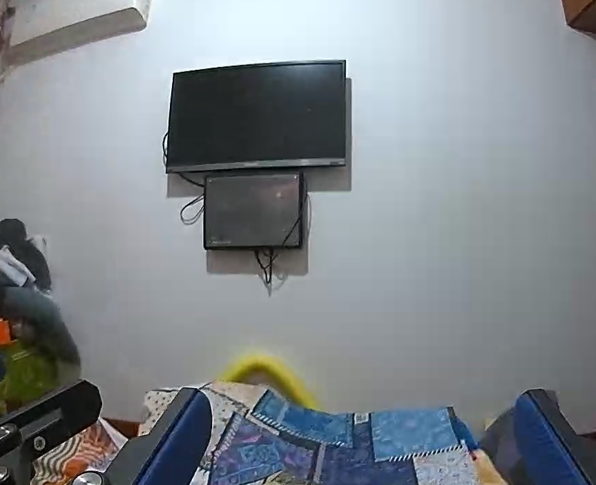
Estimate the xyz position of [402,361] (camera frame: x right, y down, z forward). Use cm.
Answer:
(41.4, 47.3, 162.3)

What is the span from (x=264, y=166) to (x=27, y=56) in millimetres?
1621

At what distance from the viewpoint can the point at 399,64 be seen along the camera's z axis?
5.398ft

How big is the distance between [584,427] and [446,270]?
3.463ft

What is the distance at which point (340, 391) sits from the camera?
5.416ft

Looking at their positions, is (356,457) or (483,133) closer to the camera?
(356,457)

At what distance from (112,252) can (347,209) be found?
40.87 inches

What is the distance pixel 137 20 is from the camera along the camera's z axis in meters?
1.75

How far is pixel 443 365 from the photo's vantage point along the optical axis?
160.4 cm

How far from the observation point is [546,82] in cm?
157.0

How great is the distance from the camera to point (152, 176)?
1758 mm

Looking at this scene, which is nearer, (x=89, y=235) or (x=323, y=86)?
(x=323, y=86)

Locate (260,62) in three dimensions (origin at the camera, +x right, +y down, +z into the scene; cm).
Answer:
(-16.8, -73.1, 163.5)

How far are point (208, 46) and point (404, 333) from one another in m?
1.49

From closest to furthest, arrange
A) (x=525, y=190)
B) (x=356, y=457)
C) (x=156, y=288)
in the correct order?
(x=356, y=457) → (x=525, y=190) → (x=156, y=288)

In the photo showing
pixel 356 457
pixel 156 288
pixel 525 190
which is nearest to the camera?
pixel 356 457

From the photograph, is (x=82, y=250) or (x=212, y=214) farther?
(x=82, y=250)

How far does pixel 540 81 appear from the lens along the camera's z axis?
1.57 meters

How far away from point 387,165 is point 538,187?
2.131ft

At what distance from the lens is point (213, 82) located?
165.2 cm

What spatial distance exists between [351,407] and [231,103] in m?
1.32

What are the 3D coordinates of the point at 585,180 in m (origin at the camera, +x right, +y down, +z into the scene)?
(1.231, -0.302, 1.543)

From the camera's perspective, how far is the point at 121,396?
1759 millimetres
